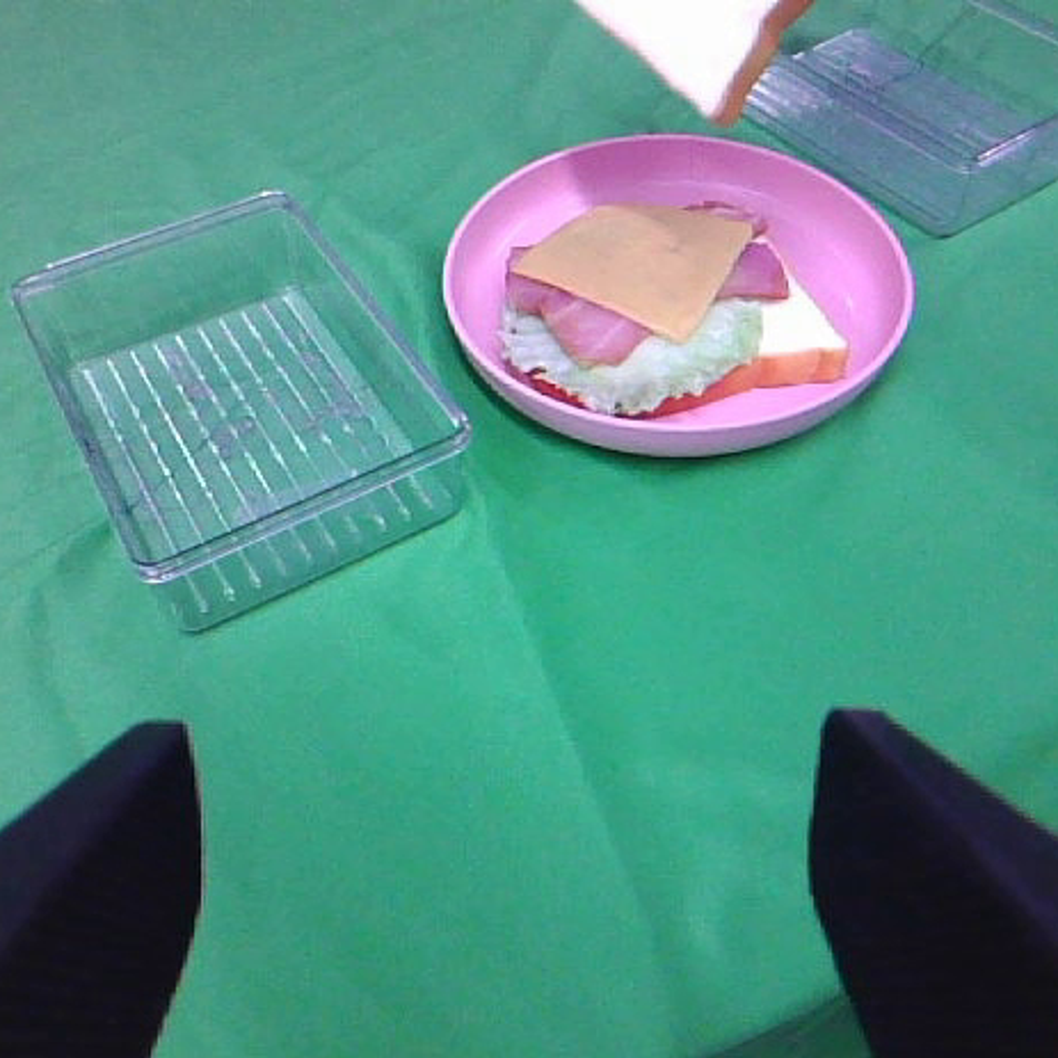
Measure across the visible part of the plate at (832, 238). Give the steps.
True size ≈ 20.6 cm
Edge pixels: (444, 295), (912, 295)
Apparent size = 912 − 444 = 468 px
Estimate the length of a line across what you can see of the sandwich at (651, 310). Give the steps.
True size ≈ 14.2 cm
Edge pixels: (503, 310), (821, 310)
Apparent size = 821 − 503 = 318 px
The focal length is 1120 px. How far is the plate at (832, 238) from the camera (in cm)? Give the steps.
Distance from the camera = focal length × true size ÷ apparent size = 1120 × 20.6 ÷ 468 = 49.3 cm
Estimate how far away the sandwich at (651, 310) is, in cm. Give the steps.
Distance from the camera = focal length × true size ÷ apparent size = 1120 × 14.2 ÷ 318 = 50.0 cm
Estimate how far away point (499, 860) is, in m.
0.367
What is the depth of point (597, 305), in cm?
48.5
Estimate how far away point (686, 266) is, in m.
0.491
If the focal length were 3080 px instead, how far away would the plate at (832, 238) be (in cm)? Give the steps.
Distance from the camera = focal length × true size ÷ apparent size = 3080 × 20.6 ÷ 468 = 135.6 cm
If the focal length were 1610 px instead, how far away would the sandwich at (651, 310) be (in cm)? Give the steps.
Distance from the camera = focal length × true size ÷ apparent size = 1610 × 14.2 ÷ 318 = 71.9 cm
